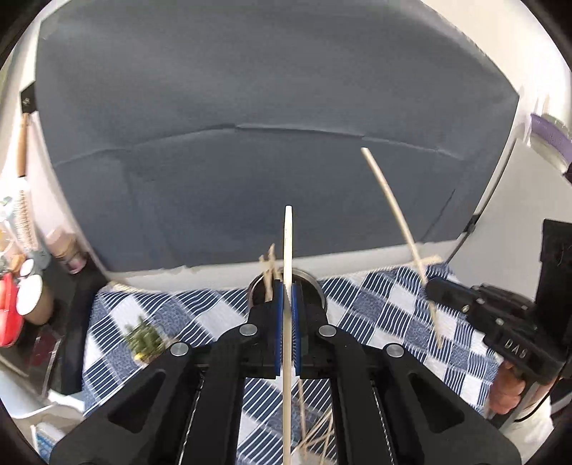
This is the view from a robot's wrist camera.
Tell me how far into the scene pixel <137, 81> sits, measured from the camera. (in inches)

Roughly 7.7 inches from the viewpoint.

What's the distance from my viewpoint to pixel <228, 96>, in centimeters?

It's 25.4 centimeters away.

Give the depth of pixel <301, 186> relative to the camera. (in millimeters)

Roughly 386 millimeters from the viewpoint.

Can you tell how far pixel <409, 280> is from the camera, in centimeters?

It's about 51.4 centimeters away.

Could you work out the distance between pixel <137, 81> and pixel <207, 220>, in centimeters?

It comes to 27.8 centimeters.

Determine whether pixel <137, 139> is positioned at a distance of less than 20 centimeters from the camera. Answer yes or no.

no

